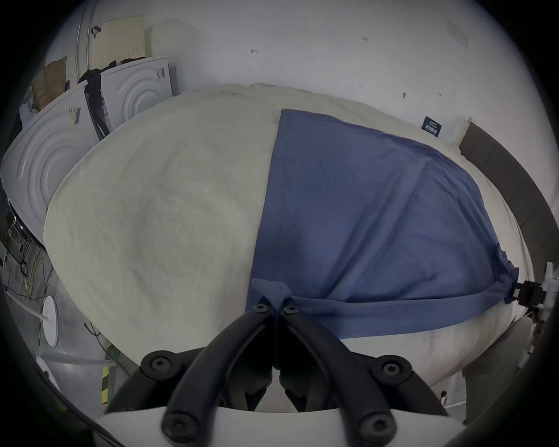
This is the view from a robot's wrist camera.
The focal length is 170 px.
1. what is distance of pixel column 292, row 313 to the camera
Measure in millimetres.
Estimated at 83 millimetres.
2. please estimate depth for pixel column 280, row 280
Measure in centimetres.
The camera is 12.8 centimetres from pixel column 280, row 280.
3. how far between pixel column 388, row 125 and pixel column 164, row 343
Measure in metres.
They're about 0.783 metres apart.
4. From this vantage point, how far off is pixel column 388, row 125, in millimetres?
I'd say 468 millimetres.
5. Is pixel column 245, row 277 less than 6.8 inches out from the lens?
Yes.
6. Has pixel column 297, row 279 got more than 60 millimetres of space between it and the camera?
Yes.
